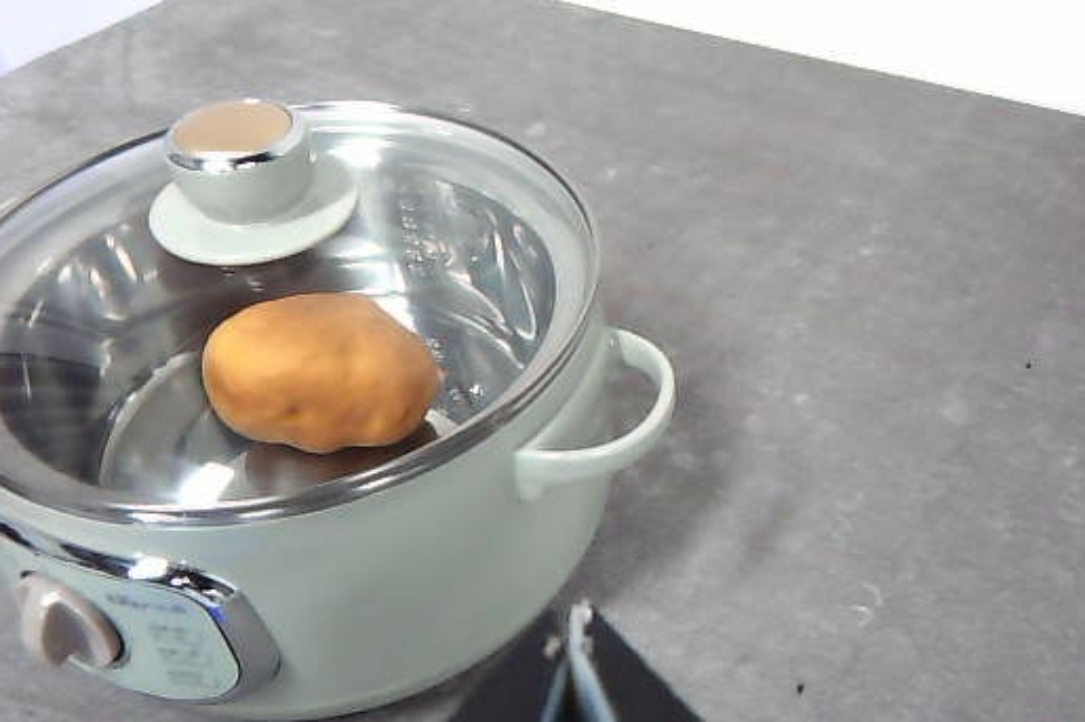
How long is the potato physically? 3.6 inches
Depth to the pot, please. 11.1 inches
Not the length, the width: how wide is the potato? 2.5 inches
Please compute the straight-line distance between the pot at (190, 563) and the lid at (64, 331). 6.5 inches
